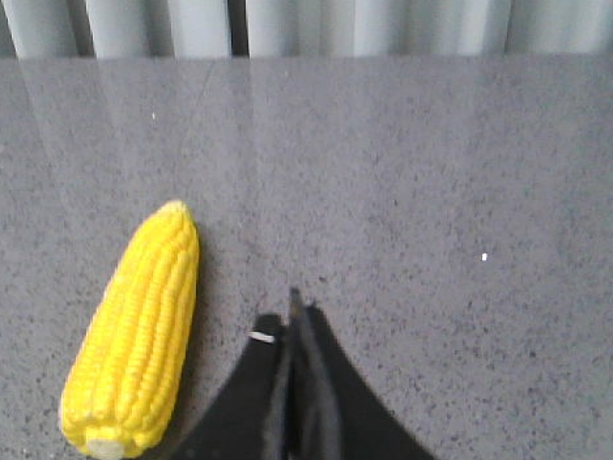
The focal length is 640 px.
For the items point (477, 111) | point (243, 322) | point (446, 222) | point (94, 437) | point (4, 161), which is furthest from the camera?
point (477, 111)

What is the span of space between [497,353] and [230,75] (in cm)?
41.0

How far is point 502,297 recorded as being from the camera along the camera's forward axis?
1.294ft

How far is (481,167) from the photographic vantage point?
0.506 metres

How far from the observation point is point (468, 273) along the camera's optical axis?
0.410m

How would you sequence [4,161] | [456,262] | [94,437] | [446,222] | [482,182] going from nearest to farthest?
[94,437] < [456,262] < [446,222] < [482,182] < [4,161]

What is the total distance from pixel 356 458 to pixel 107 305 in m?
0.280

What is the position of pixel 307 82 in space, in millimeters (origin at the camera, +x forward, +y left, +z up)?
(634, -1, 147)

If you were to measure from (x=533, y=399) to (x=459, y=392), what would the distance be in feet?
0.119

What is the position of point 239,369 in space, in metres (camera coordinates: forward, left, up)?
(0.093, 0.010, -0.020)

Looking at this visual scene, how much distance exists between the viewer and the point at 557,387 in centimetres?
34.3

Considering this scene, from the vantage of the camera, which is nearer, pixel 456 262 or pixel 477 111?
pixel 456 262

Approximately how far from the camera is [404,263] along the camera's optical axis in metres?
0.419

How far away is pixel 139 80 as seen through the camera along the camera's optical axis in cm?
64.4

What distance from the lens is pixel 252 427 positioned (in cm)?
7.8

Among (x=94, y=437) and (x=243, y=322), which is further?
(x=243, y=322)

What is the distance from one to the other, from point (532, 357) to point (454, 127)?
25.3 centimetres

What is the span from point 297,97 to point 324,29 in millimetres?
138

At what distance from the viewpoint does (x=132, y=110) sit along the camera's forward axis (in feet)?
1.943

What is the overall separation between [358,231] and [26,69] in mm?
438

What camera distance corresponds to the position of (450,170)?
0.503 m

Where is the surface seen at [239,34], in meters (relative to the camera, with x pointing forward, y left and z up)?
(0.716, 0.076, 0.222)

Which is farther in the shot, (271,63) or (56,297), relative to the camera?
(271,63)
